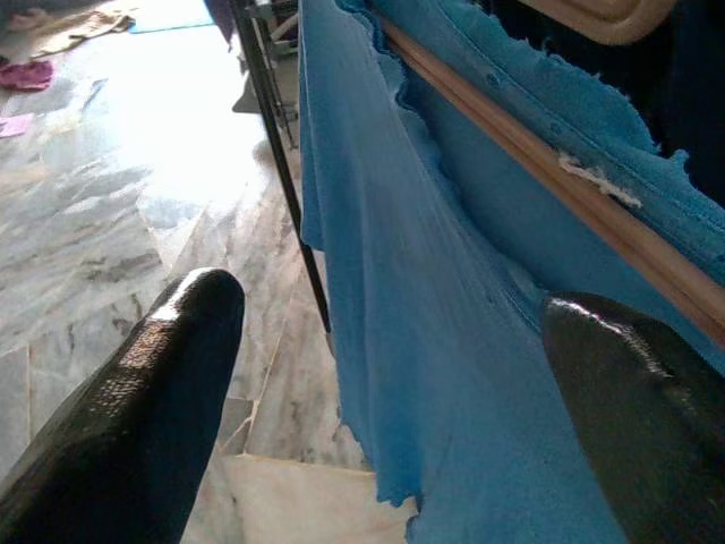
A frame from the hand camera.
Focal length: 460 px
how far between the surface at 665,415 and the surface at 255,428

Roughly 80.5 centimetres.

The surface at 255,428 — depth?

Roughly 79.2 centimetres.

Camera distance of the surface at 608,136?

Roughly 9.8 centimetres.

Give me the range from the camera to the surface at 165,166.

Roughly 127.2 centimetres.

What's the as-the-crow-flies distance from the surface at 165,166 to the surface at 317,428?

Roughly 88.7 centimetres.

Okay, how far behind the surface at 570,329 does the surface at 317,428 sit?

Roughly 69.2 centimetres.

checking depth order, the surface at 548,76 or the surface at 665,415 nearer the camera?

The surface at 665,415.

